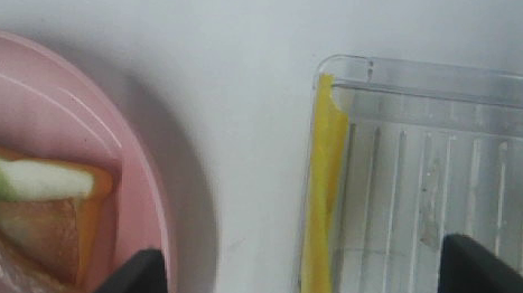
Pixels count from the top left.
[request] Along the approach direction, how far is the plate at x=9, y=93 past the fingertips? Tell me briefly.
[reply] The approach depth from the fingertips to the plate at x=9, y=93 is about 150 millimetres.
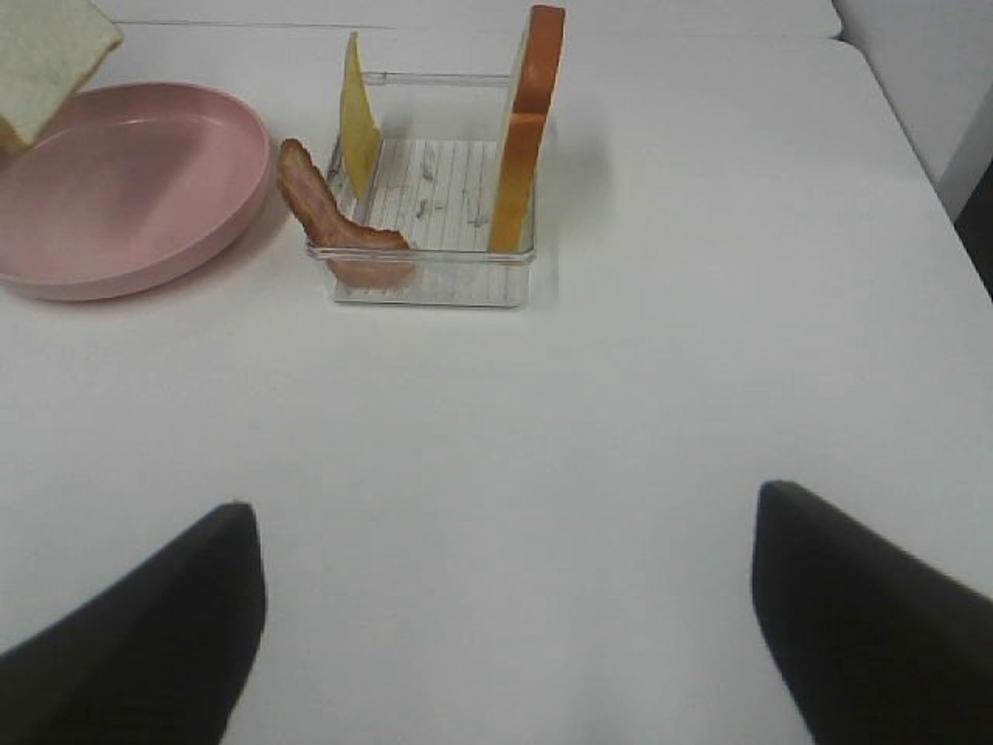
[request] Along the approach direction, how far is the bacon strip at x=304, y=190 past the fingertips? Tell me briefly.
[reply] The approach depth from the fingertips to the bacon strip at x=304, y=190 is about 338 millimetres.
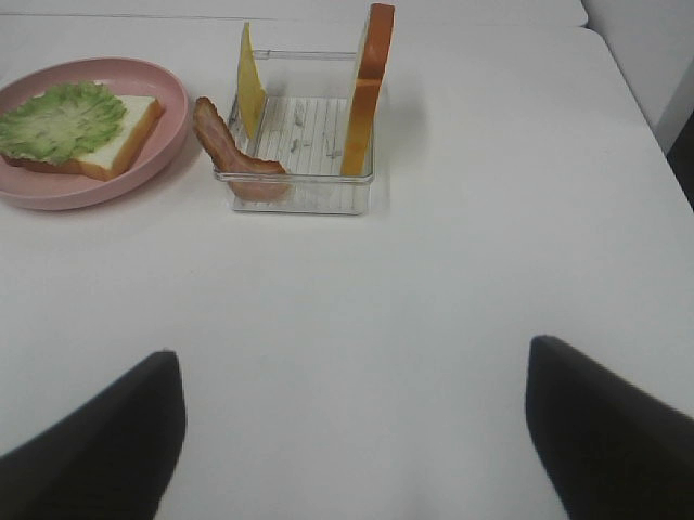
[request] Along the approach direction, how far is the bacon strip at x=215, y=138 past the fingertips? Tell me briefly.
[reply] The approach depth from the fingertips to the bacon strip at x=215, y=138 is about 339 millimetres.
